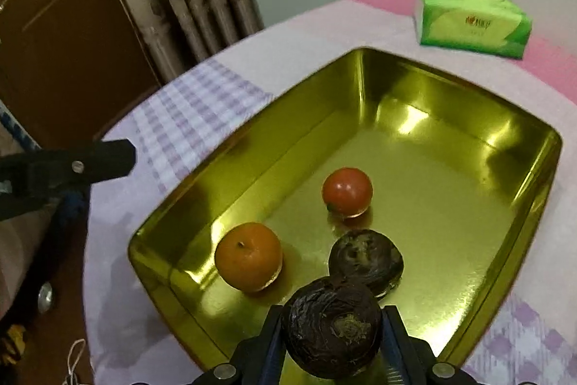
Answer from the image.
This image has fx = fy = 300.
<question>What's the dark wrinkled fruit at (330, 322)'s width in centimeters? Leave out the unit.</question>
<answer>3.6</answer>
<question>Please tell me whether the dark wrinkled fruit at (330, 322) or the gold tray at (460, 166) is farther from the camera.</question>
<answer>gold tray</answer>
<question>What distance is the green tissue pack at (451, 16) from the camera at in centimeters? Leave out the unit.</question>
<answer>23.9</answer>
